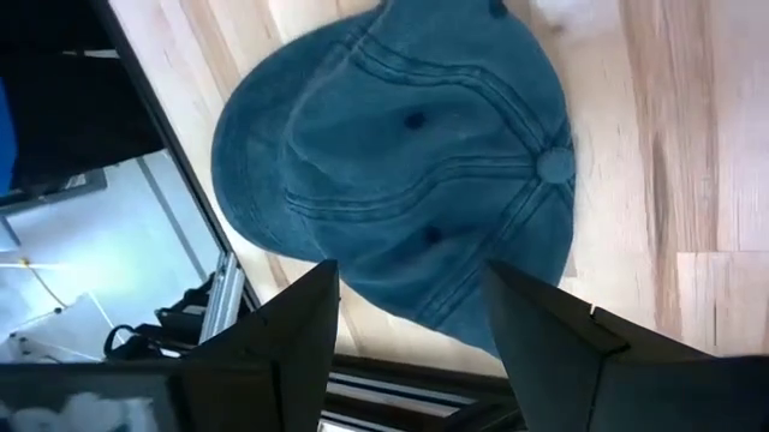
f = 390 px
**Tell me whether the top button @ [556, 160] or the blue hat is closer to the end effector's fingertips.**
the blue hat

